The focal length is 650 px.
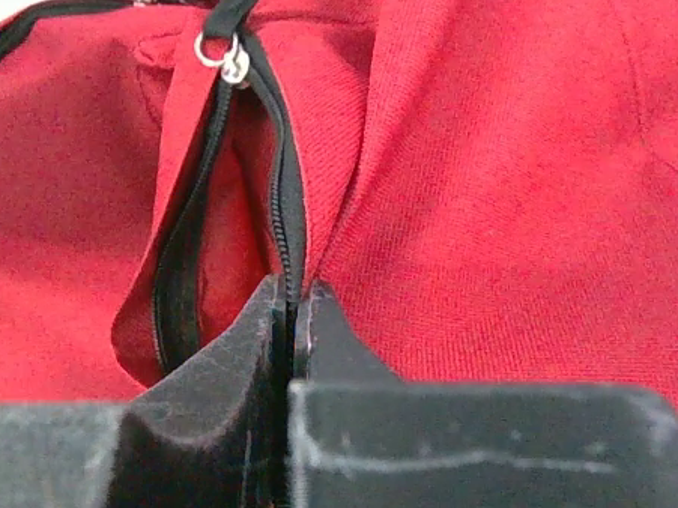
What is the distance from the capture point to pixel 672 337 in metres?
0.21

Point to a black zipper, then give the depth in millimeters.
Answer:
(196, 203), 193 millimeters

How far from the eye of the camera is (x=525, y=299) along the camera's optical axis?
20.9 cm

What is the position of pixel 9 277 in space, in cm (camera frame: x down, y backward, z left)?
(0.9, -25.8, 13.1)

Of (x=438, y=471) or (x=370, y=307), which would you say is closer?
(x=438, y=471)

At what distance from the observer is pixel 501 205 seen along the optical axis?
21.6cm

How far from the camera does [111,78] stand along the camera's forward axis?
244 mm

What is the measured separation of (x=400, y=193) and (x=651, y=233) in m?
0.09

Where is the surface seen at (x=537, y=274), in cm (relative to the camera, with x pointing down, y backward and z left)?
(0.6, -21.3, -6.4)

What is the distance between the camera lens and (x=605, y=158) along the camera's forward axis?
0.23 metres

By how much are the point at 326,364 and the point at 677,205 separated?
7.35 inches

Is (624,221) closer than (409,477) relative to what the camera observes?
No

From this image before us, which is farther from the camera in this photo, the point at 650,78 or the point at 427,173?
the point at 650,78

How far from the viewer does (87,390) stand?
10.01 inches

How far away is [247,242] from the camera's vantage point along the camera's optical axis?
0.707ft

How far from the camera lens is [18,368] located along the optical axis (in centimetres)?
25.7

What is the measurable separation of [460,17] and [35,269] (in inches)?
7.42

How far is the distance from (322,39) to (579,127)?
9.8 centimetres
